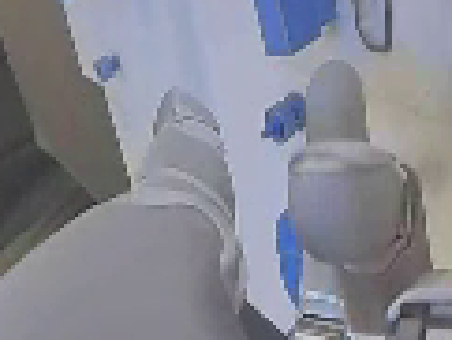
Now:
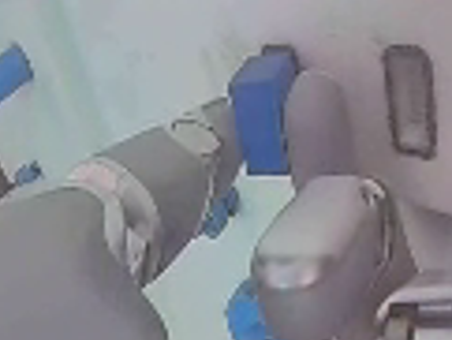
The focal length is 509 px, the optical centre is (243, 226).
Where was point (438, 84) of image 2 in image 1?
out of view
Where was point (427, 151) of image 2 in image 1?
out of view
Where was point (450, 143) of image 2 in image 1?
out of view
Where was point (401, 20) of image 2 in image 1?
out of view
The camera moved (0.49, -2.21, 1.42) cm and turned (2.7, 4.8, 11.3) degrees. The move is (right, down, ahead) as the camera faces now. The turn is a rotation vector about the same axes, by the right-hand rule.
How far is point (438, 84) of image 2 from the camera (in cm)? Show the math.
Match in image 1: out of view, so can't triangulate
Depth by eye ≈ 10.5 cm
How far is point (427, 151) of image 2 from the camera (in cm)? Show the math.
Match in image 1: out of view, so can't triangulate
Depth by eye ≈ 11.7 cm
